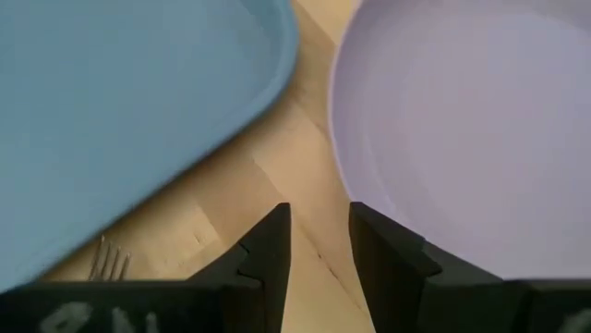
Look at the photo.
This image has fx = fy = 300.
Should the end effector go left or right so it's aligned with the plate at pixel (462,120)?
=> Should be right.
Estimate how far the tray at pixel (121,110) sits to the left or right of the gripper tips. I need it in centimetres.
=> Best guess: 13.6 centimetres left.
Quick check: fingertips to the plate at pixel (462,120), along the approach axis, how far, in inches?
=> Around 4.0 inches forward.
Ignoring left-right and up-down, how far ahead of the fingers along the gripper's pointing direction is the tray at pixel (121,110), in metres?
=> Looks like 0.118 metres.
